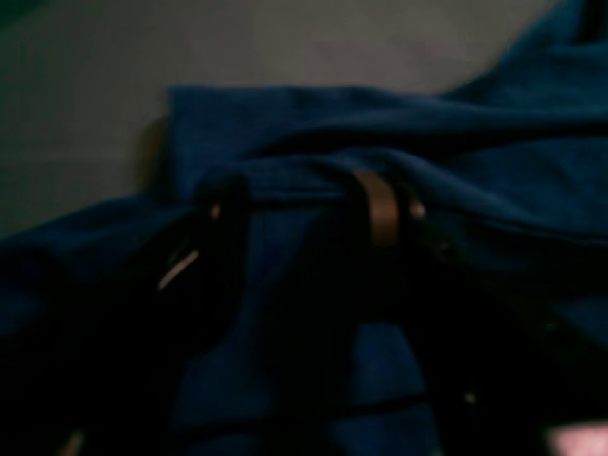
need distance the surface at 395,125 to the surface at 544,45
Use cm. Format: JSON Answer: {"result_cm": 7.9}
The surface at 544,45 closer than 6 centimetres to the lens? Format: JSON Answer: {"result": false}
How far is the surface at 361,64 from me, looking through this camera (cm)? Format: JSON Answer: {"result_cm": 15.4}
Depth to the surface at 299,71, please. Use cm. Format: JSON Answer: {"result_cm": 15.4}
Which is at a greater distance from the camera, the surface at 373,45 or the surface at 395,125? Format: JSON Answer: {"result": "surface at 373,45"}
what depth is the surface at 600,99 at
Use cm. Format: JSON Answer: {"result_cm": 13.5}
Quick one: depth of the surface at 2,187 (cm)? Format: JSON Answer: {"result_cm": 15.0}
